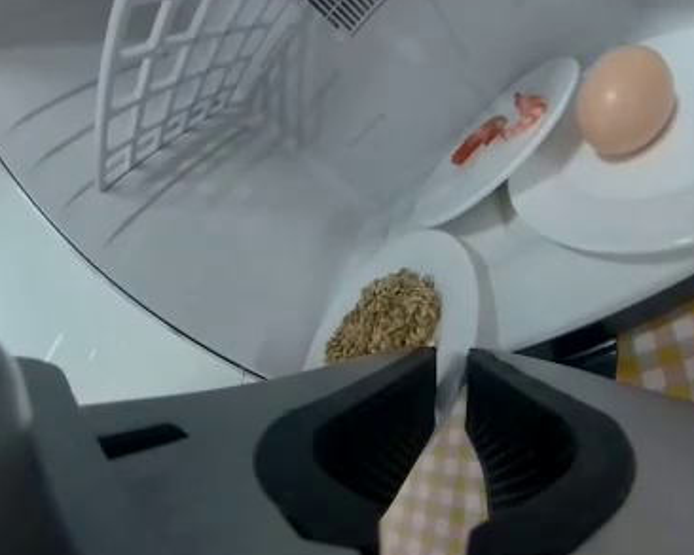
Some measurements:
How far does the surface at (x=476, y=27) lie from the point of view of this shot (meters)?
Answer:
That's 0.152 meters.
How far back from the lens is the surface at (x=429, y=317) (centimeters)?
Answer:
It's roughly 13.5 centimeters from the lens.
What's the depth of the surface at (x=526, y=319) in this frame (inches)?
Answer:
Depth: 4.2 inches.
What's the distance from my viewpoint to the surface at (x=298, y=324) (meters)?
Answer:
Somewhere near 0.245 meters.
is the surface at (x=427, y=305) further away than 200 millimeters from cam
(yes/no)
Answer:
No.
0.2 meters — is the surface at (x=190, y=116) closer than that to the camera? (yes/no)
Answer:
No.
